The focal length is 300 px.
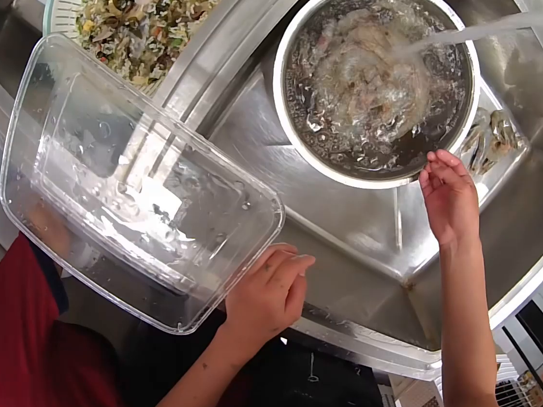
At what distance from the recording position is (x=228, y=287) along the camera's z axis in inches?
10.18

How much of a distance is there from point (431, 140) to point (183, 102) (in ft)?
1.069

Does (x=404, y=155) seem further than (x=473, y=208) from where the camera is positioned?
Yes

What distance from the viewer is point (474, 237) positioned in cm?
27.8

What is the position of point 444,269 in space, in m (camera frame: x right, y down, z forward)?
(0.201, 0.082, 0.302)

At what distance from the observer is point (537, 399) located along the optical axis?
1.837 meters

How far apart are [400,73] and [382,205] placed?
0.275 metres

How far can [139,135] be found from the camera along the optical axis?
24.3 centimetres

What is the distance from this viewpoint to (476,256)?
27.6cm

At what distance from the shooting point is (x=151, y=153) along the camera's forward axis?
250 mm

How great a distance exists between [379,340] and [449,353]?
11.7 cm

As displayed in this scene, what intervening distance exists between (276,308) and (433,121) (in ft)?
1.037

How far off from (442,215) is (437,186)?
0.056 metres

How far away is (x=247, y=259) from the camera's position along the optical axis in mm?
244

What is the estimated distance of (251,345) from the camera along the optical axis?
0.288 m

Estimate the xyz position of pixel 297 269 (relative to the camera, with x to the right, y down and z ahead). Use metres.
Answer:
(0.024, 0.064, 0.285)

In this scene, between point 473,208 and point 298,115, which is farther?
point 298,115

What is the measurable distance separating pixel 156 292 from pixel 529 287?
22.01 inches

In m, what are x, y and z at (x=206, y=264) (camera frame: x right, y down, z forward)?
(-0.069, 0.064, 0.301)

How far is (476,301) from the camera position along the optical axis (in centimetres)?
27.0
